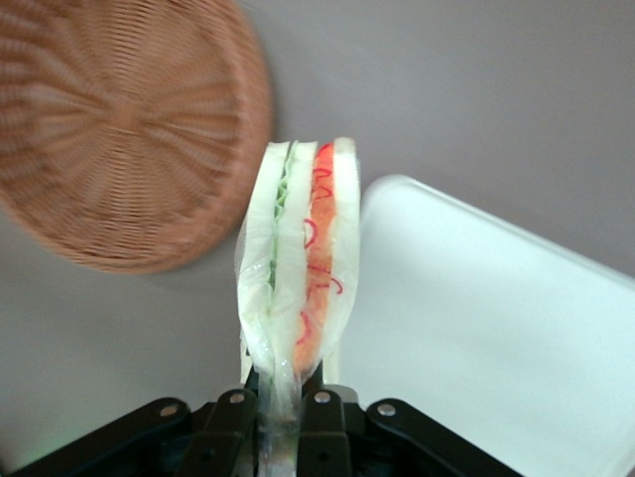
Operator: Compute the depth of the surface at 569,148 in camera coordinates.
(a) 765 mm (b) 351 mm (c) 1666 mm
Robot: (b)
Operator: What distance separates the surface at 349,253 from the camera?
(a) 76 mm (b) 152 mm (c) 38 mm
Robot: (b)
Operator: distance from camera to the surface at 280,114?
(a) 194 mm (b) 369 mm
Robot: (b)
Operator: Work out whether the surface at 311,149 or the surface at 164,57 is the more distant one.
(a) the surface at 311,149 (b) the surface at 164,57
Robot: (b)
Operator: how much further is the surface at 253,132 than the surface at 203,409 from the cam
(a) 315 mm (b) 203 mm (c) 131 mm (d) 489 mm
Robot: (b)
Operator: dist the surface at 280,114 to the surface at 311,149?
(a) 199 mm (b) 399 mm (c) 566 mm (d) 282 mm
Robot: (a)
